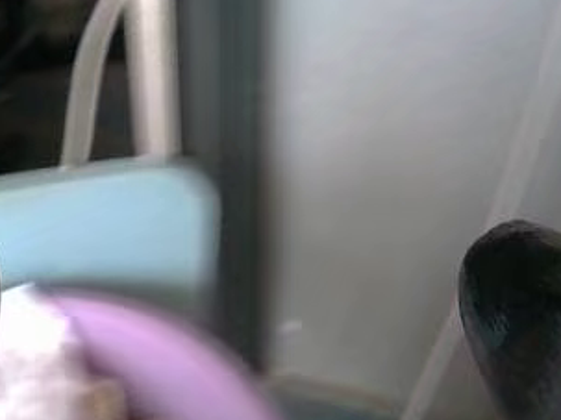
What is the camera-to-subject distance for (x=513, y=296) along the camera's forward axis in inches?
3.63

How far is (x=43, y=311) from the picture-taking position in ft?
1.489

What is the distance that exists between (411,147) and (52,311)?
0.479 metres

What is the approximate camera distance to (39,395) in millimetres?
431

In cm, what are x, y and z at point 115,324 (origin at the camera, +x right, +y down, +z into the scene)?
(-10.2, 7.2, 45.7)

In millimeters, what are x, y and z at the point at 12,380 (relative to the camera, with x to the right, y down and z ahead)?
(-159, 101, 427)

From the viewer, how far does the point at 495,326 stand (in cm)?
9.7

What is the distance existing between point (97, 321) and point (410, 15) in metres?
0.447

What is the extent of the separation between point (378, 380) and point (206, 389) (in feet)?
1.835

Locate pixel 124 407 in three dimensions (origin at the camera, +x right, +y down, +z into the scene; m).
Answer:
(-0.098, 0.126, 0.465)

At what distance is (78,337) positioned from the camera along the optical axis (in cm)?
45.4

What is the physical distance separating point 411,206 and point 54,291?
1.574 ft

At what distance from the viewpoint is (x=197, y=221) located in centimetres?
49.6

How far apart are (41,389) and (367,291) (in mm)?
530

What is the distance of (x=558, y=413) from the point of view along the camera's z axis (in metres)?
0.082

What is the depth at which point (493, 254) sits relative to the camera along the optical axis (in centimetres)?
10.1

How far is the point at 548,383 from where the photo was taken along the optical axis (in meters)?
0.084

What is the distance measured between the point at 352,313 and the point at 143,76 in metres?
0.383
